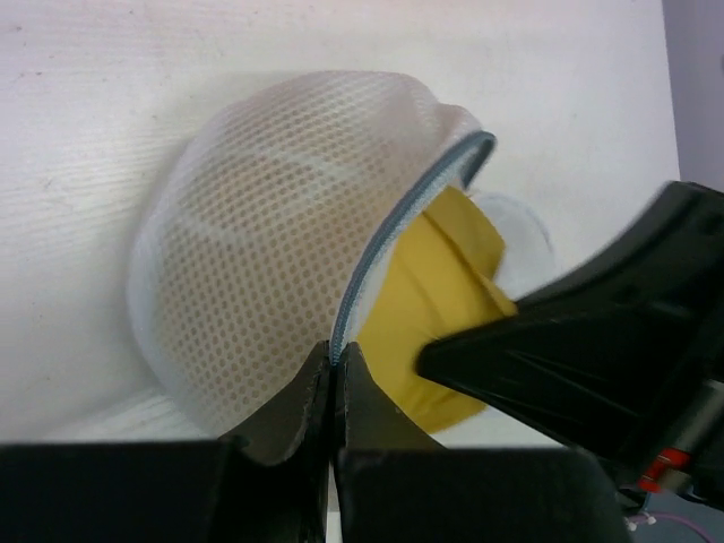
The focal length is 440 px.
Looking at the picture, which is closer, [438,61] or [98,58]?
[98,58]

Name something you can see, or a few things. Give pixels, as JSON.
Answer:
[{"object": "round white mesh laundry bag", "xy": [261, 226]}]

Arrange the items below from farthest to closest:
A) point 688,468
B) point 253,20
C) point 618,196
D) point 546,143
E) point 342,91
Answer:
point 618,196
point 546,143
point 253,20
point 342,91
point 688,468

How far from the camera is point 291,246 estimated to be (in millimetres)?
154

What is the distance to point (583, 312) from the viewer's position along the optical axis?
0.505 feet

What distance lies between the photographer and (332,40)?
0.856ft

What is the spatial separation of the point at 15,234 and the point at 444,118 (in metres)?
0.176

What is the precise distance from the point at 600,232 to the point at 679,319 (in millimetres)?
346

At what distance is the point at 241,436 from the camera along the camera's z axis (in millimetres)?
74

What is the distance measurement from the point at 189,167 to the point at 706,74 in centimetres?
67.3

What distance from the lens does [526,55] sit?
14.79 inches

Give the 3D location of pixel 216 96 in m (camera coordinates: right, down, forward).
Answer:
(-0.077, -0.090, 0.221)

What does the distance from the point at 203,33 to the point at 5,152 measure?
0.104 meters

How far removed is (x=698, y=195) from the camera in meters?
0.148

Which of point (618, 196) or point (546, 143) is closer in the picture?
point (546, 143)

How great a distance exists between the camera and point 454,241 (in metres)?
0.176

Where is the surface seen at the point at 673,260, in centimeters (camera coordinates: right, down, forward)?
(9.9, -0.5, 14.2)

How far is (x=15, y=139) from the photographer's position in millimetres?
174
